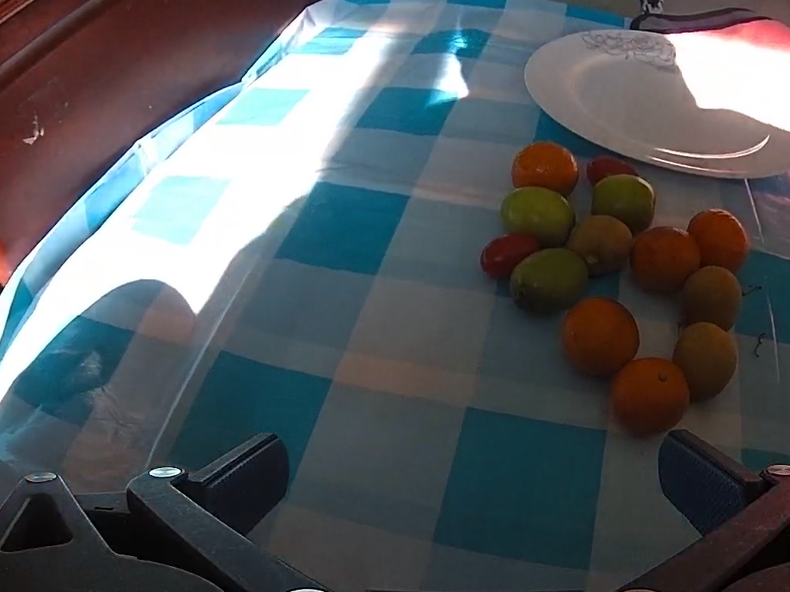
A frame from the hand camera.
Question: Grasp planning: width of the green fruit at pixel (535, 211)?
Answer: That'd be about 24 mm.

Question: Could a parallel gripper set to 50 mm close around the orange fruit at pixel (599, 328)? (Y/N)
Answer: Y.

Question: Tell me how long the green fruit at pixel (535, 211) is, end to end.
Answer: Probably 35 mm.

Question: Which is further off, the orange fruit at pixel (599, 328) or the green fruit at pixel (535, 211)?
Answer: The green fruit, I'd say.

